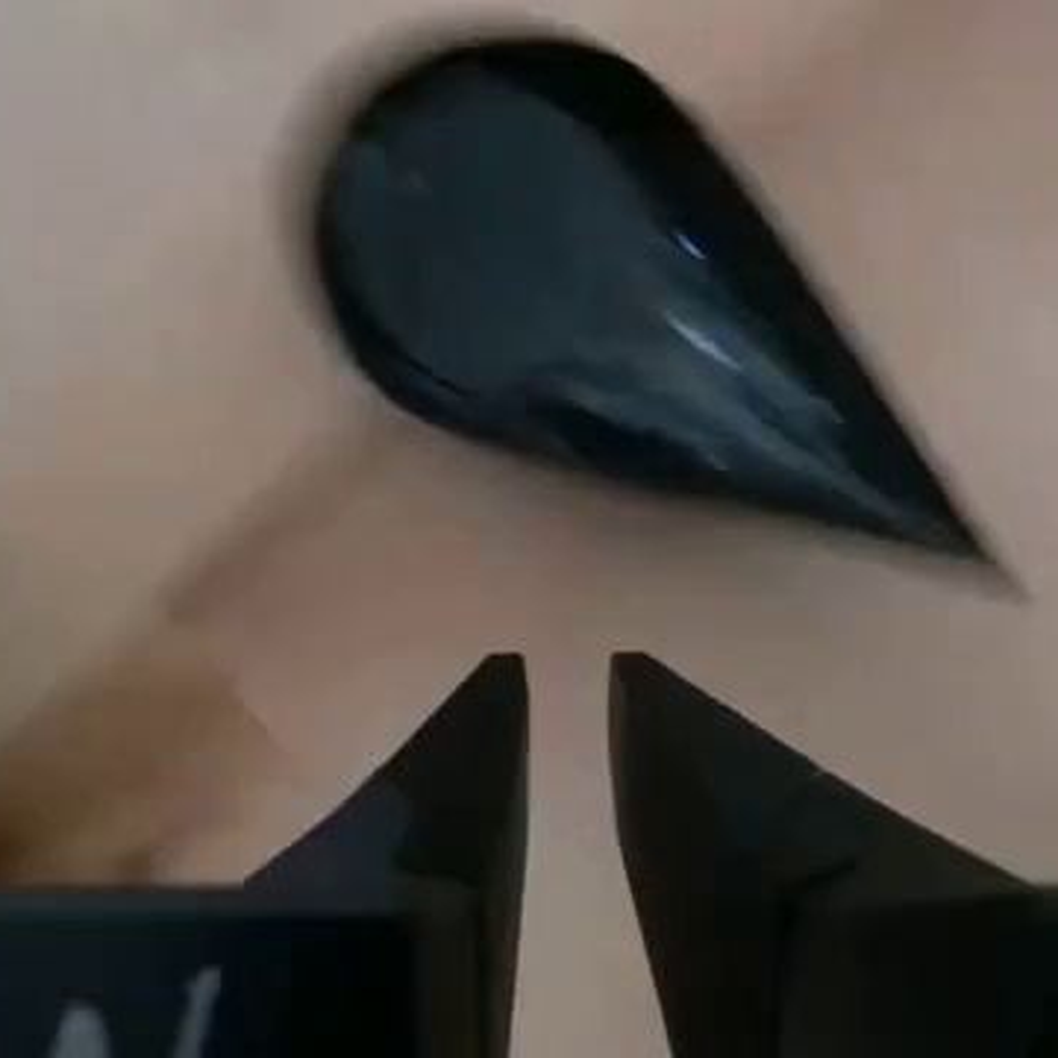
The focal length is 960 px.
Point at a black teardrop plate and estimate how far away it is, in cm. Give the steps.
Location: (574, 298)
Edges: (621, 476), (714, 151)
Span in pixels = sqrt((714 - 621)^2 + (476 - 151)^2) = 338 px
Physical span: about 4.1 cm
Distance from the camera = focal length * physical span / span in pixels = 960 * 4.1 / 338 = 11.6 cm
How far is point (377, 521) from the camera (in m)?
0.138
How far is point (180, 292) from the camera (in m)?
0.137
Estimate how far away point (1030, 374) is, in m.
0.126
